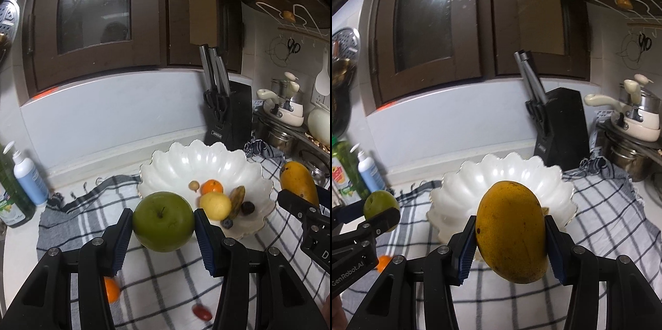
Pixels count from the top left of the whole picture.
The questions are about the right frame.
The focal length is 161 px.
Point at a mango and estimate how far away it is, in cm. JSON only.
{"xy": [511, 232], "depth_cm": 9.0}
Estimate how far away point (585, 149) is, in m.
0.43
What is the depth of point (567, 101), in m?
0.33
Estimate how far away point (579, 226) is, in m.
0.30
